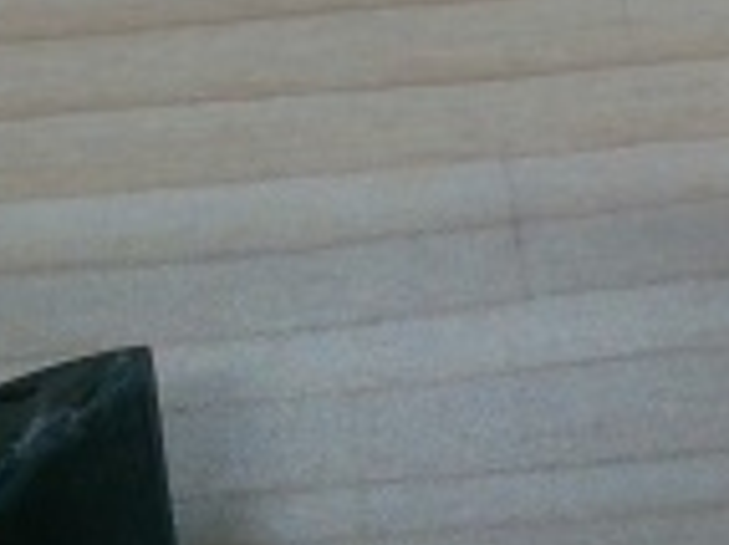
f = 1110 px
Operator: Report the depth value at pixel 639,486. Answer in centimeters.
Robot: 9.9 centimeters
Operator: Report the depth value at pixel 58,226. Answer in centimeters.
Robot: 12.4 centimeters
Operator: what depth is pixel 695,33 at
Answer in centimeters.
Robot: 12.3 centimeters
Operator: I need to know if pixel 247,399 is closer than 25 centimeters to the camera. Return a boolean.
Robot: true
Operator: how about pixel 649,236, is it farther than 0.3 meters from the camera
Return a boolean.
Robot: false
